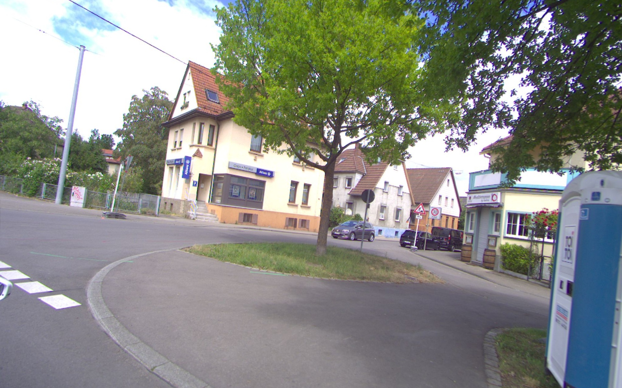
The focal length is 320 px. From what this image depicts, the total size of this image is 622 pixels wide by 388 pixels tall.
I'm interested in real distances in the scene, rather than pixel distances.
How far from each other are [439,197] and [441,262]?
2860 cm

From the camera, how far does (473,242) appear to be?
1780 centimetres

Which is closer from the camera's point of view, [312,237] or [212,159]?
[312,237]

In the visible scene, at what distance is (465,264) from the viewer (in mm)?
16848

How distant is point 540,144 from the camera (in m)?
5.76

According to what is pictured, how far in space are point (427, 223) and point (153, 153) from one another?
3818 cm

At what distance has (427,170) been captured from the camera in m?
47.6

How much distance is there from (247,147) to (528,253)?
1821cm

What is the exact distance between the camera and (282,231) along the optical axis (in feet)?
77.5

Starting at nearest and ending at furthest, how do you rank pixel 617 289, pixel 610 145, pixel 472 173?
pixel 617 289
pixel 610 145
pixel 472 173

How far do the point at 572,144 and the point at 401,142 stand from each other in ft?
14.7

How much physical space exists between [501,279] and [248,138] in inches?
709

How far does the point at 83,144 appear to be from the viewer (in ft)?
202

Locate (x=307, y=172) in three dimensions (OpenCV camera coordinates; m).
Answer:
(-0.43, -2.49, 27.60)

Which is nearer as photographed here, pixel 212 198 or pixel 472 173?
pixel 472 173

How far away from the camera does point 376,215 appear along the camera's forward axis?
1357 inches

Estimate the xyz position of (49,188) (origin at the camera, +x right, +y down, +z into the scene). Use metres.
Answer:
(-14.55, -0.79, 17.67)

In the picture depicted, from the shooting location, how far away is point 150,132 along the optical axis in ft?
147

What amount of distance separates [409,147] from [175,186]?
865 inches

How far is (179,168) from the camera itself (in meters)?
26.4

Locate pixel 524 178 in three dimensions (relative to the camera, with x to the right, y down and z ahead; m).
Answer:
(3.64, -0.40, 5.50)

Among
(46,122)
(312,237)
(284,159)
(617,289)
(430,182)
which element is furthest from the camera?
(430,182)

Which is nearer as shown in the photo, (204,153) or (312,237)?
(312,237)
